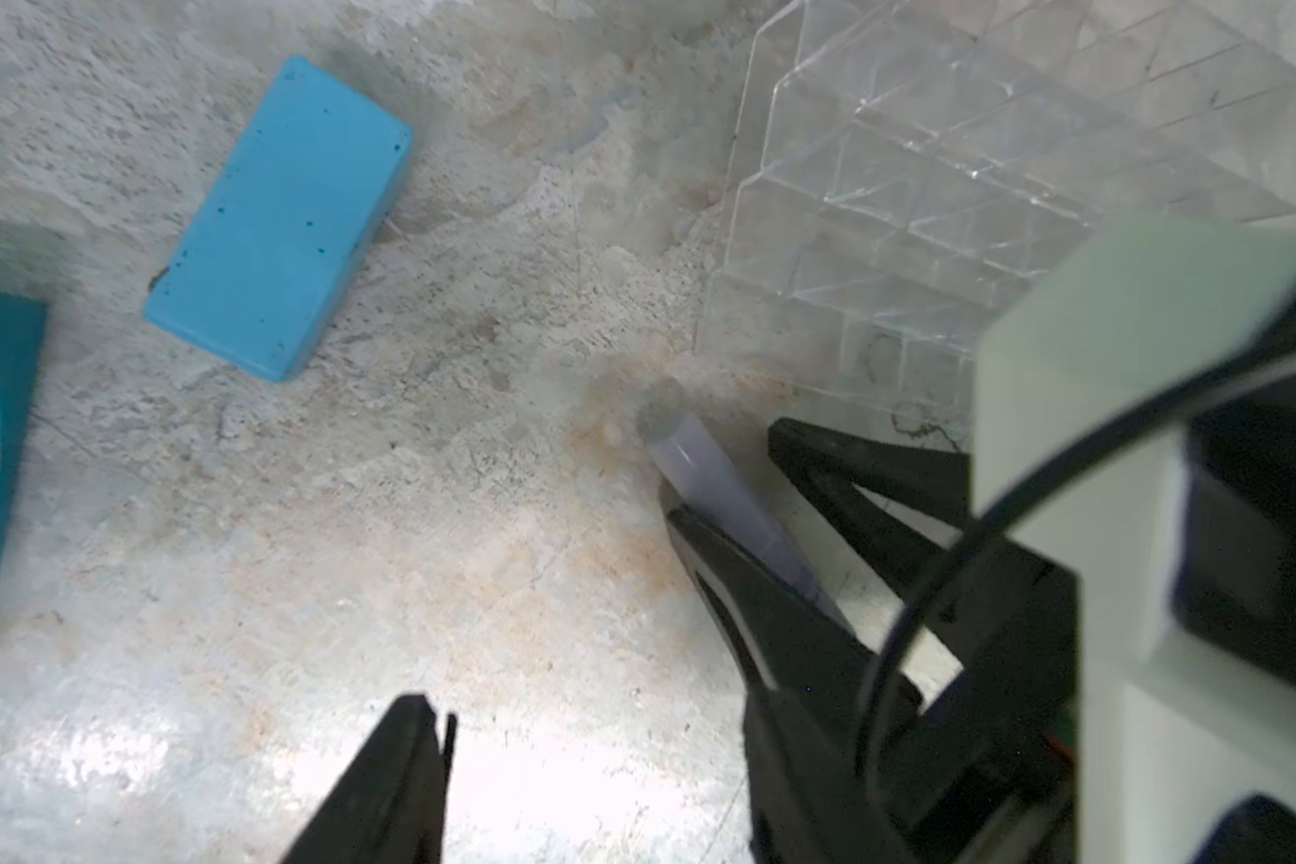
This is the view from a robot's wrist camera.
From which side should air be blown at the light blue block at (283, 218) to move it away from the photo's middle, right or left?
right
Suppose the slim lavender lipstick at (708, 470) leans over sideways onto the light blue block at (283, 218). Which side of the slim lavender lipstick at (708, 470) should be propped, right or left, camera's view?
left
